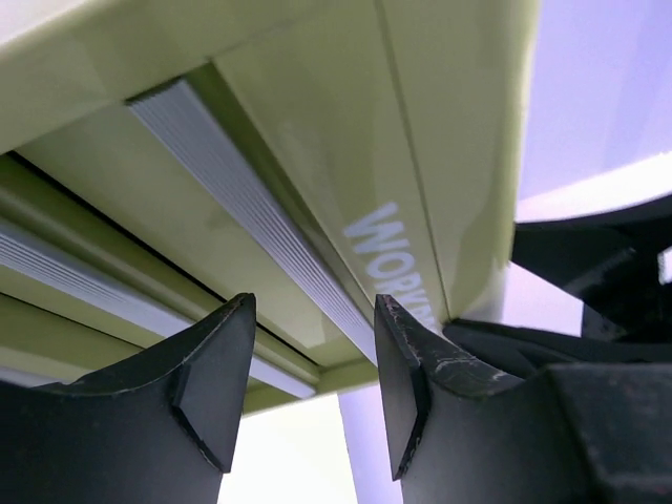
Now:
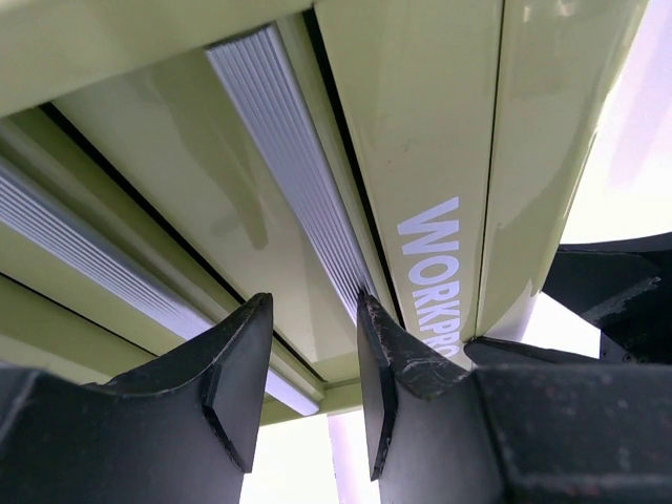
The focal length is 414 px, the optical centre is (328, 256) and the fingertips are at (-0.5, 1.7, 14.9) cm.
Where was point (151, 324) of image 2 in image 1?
[131, 325]
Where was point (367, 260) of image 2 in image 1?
[328, 261]
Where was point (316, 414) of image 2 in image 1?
[313, 396]
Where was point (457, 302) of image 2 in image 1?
[422, 291]
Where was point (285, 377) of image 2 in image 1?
[276, 365]
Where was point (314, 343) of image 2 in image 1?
[305, 333]
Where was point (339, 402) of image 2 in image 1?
[336, 384]
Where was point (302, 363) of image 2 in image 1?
[295, 351]
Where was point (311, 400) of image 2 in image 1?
[307, 384]
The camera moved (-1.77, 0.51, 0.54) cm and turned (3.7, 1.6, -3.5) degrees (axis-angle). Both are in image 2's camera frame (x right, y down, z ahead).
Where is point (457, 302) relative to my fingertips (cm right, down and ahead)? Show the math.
Same point in image 1: (422, 291)
Lens distortion: small
With the camera's turn undone = (422, 291) rotated by (-3.7, -1.6, 3.5) degrees = (407, 323)
Shift in x = 407 − 457 = -50 px
Pixels from centre = 407 − 328 = 79 px
Depth = (focal length × move right − pixels from centre × move ahead) ÷ shift = (414 × (-1.77) − 79 × 0.54) ÷ (-50) = (-732.78 − 42.66) ÷ (-50) = -775.44 ÷ (-50) = 15.5 cm
Right of the camera = (x − centre x) × depth ÷ focal length = (457 − 328) × 15.5 ÷ 414 = 4.8 cm
Down from the camera = (y − centre y) × depth ÷ focal length = (302 − 256) × 15.5 ÷ 414 = 1.7 cm
Offset = (right, down, depth) − fingertips = (4.8, 1.7, 15.5) − (-0.5, 1.7, 14.9) = (5.3, 0.0, 0.6) cm
Between the fingers? no
